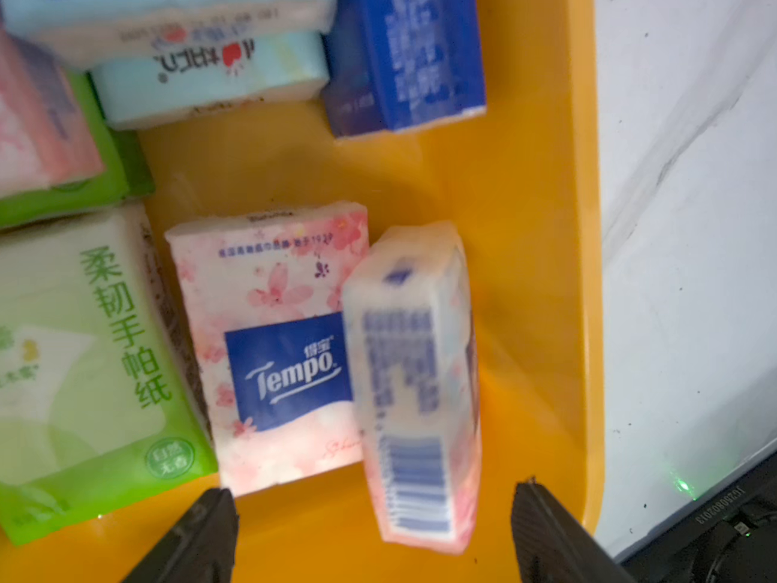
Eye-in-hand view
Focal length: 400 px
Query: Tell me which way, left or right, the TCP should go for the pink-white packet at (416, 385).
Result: right
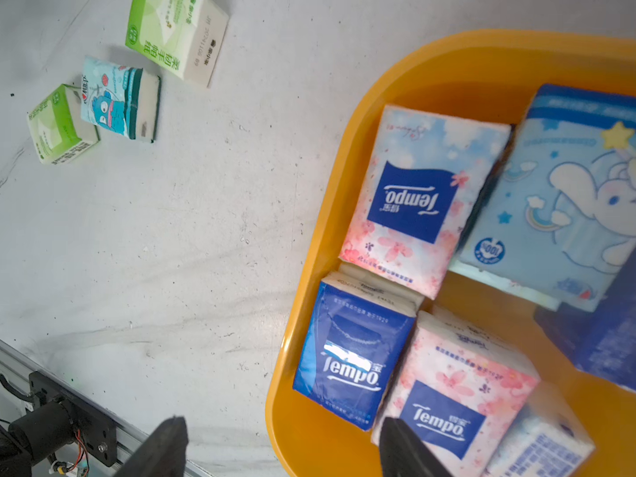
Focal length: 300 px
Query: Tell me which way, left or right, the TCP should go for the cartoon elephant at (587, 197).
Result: right
